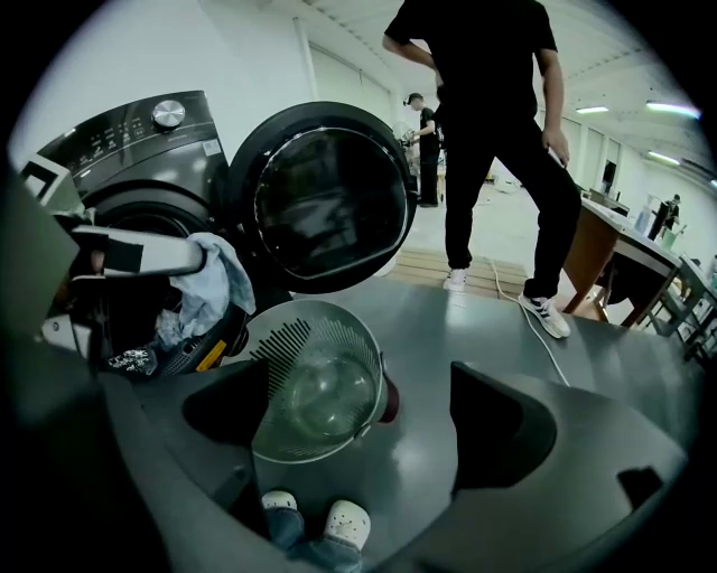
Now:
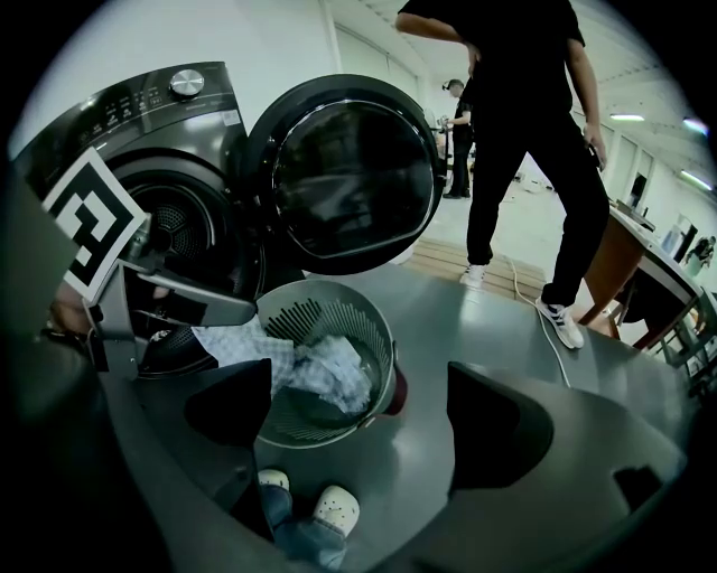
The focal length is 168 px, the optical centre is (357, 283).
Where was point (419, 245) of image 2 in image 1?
[401, 255]
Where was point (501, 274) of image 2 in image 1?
[482, 275]
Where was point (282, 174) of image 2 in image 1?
[264, 199]
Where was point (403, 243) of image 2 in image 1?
[384, 257]
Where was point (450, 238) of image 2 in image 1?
[430, 246]
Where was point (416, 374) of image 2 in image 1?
[407, 382]
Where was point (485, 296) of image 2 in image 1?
[469, 298]
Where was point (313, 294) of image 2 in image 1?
[300, 314]
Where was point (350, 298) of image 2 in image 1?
[336, 314]
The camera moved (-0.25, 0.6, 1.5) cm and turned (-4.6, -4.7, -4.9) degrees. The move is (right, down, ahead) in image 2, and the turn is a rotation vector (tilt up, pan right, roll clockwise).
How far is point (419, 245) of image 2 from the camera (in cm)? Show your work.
In image 1: (401, 255)
Lens distortion: small
Without the rotation = (401, 255) rotated by (4.6, 4.7, 4.9) degrees = (420, 245)
Disparity in x = 420 − 419 = 1 px, too small to triangulate
Depth by eye ≈ 113.3 cm
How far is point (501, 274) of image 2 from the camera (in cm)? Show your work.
In image 1: (482, 275)
Lens distortion: too large to triangulate
Depth by eye ≈ 82.7 cm
